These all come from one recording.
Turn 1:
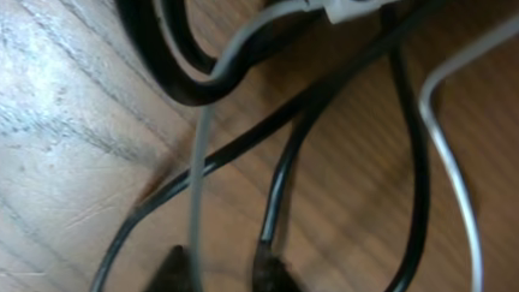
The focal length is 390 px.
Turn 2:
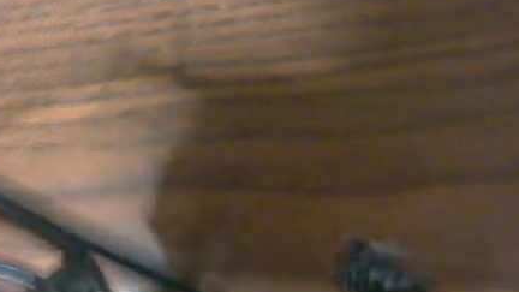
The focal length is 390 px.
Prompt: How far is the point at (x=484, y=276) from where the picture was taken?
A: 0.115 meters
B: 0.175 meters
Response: A

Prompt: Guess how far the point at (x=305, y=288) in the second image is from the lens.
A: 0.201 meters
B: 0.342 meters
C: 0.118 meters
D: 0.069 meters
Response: C

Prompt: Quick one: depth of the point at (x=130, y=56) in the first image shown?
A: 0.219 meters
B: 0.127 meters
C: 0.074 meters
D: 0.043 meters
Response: B

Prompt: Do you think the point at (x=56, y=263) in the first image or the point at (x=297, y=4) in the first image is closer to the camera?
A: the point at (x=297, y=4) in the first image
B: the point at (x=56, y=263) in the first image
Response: A

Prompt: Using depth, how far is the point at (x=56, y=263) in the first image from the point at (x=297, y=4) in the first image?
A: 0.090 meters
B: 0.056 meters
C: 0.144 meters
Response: C

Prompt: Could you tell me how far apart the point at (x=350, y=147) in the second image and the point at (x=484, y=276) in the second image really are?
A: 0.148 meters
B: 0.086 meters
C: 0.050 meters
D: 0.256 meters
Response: C

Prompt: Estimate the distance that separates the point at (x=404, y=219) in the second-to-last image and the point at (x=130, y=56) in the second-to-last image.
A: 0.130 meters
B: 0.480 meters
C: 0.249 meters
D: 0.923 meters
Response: A

